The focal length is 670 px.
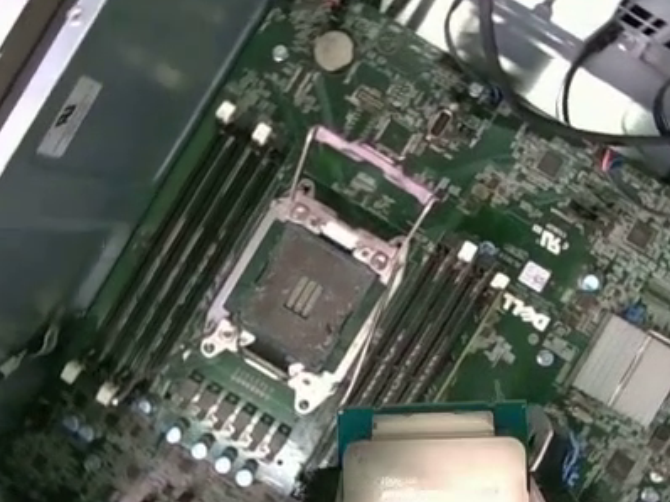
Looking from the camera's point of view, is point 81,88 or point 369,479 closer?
point 369,479

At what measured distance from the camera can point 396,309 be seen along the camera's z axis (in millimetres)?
338

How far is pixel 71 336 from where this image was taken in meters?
0.353

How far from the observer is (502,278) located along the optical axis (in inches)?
12.38

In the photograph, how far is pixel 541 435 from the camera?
27.5 centimetres

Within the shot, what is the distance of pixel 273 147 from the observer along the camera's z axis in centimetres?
32.7

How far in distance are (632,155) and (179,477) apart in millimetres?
290

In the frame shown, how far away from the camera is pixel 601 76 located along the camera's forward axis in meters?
0.341

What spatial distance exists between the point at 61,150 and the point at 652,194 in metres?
0.272

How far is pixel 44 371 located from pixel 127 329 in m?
0.046

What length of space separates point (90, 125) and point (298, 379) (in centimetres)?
15.9

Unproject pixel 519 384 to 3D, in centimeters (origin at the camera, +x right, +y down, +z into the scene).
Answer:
(9.4, 6.8, 33.6)

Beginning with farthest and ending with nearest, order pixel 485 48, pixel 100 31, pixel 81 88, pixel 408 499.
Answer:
pixel 485 48
pixel 81 88
pixel 100 31
pixel 408 499

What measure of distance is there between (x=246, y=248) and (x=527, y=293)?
0.145m

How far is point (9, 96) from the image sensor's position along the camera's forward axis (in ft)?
0.646

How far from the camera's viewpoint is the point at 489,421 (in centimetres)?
15.9

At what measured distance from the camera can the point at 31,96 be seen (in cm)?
19.7

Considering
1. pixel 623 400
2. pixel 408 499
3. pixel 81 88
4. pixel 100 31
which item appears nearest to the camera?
pixel 408 499

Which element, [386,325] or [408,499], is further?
[386,325]

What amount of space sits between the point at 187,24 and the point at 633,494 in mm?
310

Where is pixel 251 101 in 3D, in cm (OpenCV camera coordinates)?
(-4.2, -7.6, 34.4)

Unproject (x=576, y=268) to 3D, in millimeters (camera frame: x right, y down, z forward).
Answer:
(123, 9, 331)

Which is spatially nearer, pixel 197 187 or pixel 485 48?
pixel 485 48
